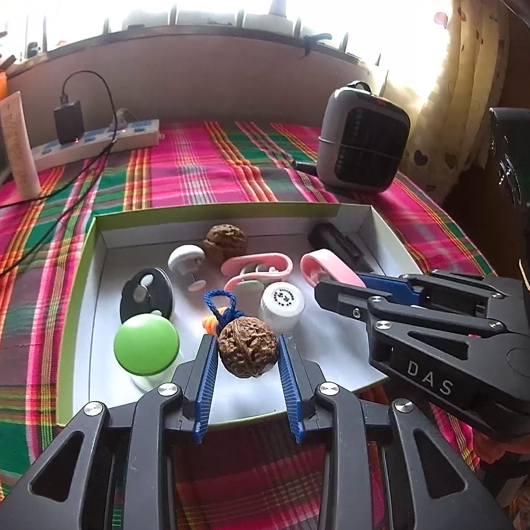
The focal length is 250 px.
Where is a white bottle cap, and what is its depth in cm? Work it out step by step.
Pixel: (281, 303)
Opposite edges: (261, 298), (300, 317)
Span in the image = sqrt((300 - 261)**2 + (317 - 298)**2) = 43 px
Actual span ~ 2.6 cm
Distance = focal length * actual span / span in the image = 250 * 2.6 / 43 = 15.1 cm
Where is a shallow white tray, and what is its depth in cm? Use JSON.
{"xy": [390, 239], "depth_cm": 19.2}
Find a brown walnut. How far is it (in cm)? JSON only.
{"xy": [247, 347], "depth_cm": 10.8}
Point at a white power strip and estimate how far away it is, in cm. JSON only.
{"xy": [96, 144], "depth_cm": 29.0}
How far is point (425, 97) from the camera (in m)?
0.43
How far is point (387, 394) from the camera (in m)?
0.14
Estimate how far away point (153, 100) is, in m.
0.39
